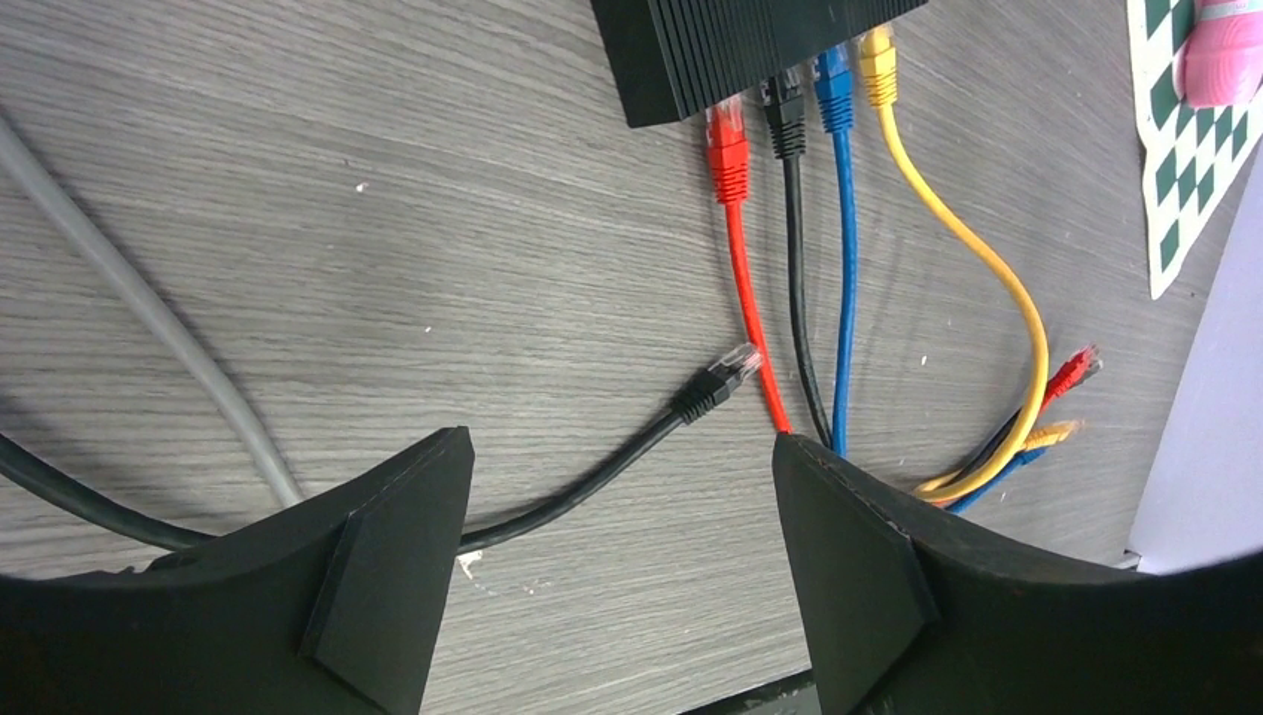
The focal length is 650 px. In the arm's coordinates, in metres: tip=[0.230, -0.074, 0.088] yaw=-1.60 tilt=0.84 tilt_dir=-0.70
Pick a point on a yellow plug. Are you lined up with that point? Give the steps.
Yellow plug: at (879, 58)
Spot straight below the gripper: (482, 365)
Offset right in the image ≈ 0.170 m
Offset up in the image ≈ 0.111 m
Image right, in the arm's axes = (cos(yaw), sin(yaw)) = (cos(-1.60), sin(-1.60)) = (-0.029, -1.000)
Image up, in the arm's axes = (-sin(yaw), cos(yaw)) = (1.000, -0.029)
Move = offset right · image right + offset up · image up = 0.170 · (-0.029, -1.000) + 0.111 · (1.000, -0.029) = (0.106, -0.173) m
Target = tip + move = (0.230, -0.074) + (0.106, -0.173) = (0.336, -0.247) m
Length of the move = √(0.106² + (-0.173)²) = 0.203 m
Lined up (within 0.02 m)? 0.203 ≥ 0.02, so no
